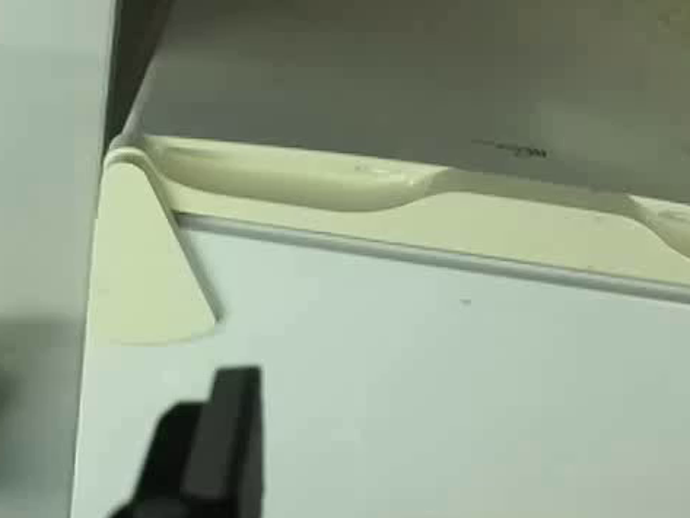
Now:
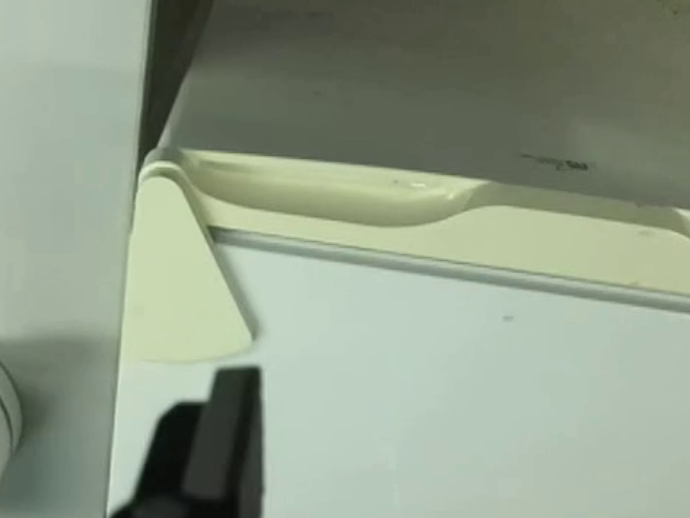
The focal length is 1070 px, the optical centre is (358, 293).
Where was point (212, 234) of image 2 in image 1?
[176, 218]
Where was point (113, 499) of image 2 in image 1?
[88, 486]
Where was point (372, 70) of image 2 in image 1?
[337, 55]
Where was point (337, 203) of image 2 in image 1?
[300, 188]
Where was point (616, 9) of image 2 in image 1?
out of view
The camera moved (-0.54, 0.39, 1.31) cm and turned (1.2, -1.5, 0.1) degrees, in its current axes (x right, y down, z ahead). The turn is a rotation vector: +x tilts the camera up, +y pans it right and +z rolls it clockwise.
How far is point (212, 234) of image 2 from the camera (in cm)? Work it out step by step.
Same point in image 1: (176, 218)
Lens distortion: small
With the camera's turn undone = (176, 218) rotated by (-1.2, 1.5, -0.1) degrees = (205, 241)
Disparity in x = 205 - 212 = -7 px, too small to triangulate
Depth by eye ≈ 58.7 cm
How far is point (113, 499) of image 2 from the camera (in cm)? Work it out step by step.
Same point in image 1: (88, 486)
Lens distortion: small
With the camera's turn undone = (88, 486) rotated by (-1.2, 1.5, -0.1) degrees = (117, 508)
Disparity in y = 508 - 499 = 9 px, too small to triangulate
Depth by eye ≈ 65.9 cm
